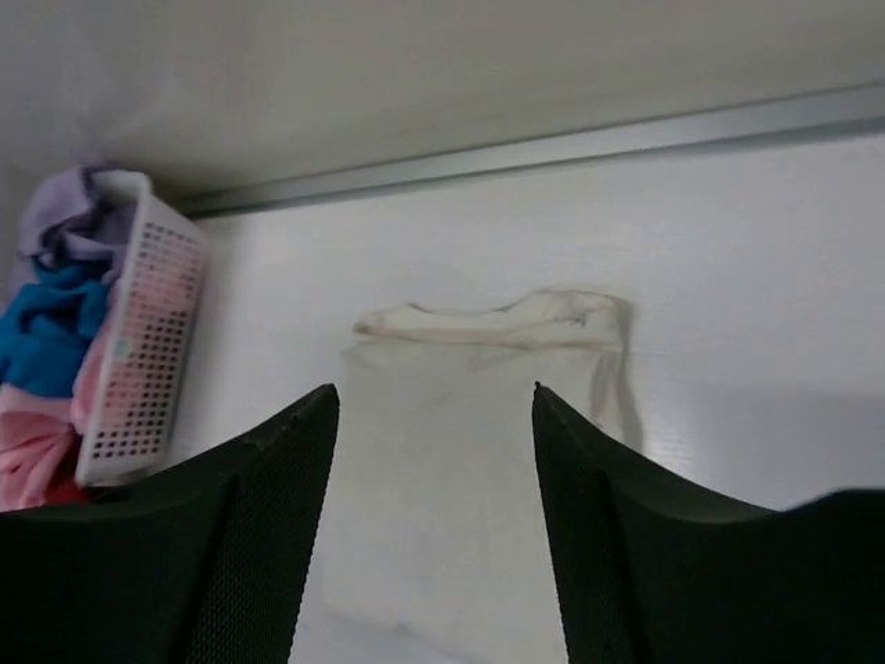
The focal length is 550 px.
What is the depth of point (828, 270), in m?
0.31
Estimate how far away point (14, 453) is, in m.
0.55
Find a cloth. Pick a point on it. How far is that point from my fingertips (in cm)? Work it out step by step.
Where the fingertips would meet: pixel (433, 397), depth ≈ 14.9 cm
Cloth: pixel (50, 324), depth ≈ 51.0 cm
Forward = object depth − fingertip depth = 51.0 − 14.9 = 36.1 cm
Right of the fingertips ≈ -37.8 cm
Down from the fingertips ≈ -2.3 cm
Straight-line distance = √(forward² + right² + down²) = √(36.1² + (-37.8)² + (-2.3)²) = 52.3 cm
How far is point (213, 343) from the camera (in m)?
0.61
